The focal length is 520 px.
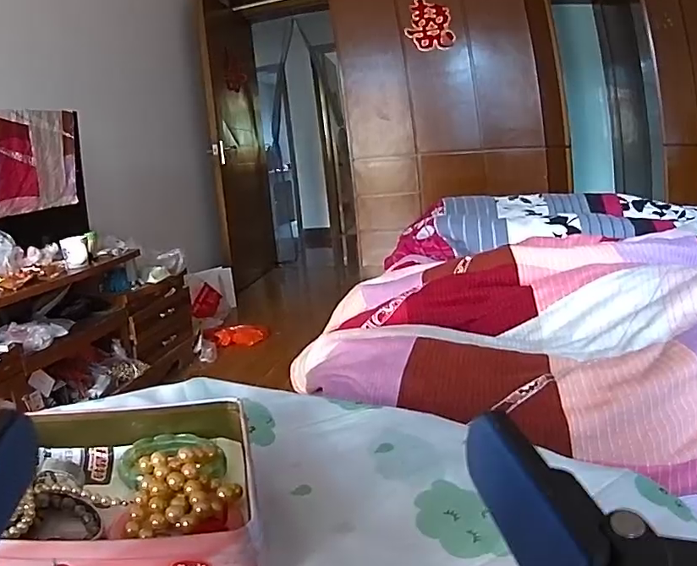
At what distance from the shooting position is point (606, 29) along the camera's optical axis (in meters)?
3.074

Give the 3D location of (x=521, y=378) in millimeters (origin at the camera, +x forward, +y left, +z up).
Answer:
(528, -188, -101)

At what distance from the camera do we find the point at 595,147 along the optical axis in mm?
3411

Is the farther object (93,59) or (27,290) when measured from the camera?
(93,59)

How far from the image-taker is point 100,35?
2142 millimetres

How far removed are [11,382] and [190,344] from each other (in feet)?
3.364

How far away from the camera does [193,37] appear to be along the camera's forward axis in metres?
3.102

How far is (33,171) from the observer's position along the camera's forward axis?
1.570 meters

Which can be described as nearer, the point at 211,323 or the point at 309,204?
the point at 211,323

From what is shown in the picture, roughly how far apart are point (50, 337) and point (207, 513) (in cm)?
132.5

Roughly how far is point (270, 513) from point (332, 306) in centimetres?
275.1

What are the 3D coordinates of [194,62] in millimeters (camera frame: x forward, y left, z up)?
(3101, 972, 1470)

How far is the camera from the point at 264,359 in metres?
2.228

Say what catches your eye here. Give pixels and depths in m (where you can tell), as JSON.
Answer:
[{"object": "gold bead string", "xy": [179, 491]}, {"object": "patchwork quilt", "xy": [644, 332], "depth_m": 0.559}]

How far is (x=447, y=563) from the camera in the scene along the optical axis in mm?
230

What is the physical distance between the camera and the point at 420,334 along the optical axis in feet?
2.085

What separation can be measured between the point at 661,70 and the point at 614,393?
2883 mm

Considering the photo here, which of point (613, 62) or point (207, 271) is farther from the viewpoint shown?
point (613, 62)
